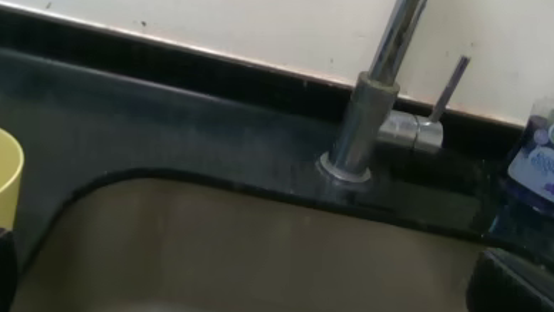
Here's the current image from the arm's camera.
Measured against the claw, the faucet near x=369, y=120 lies right.
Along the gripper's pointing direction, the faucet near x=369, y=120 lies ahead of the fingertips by 26.8 centimetres.
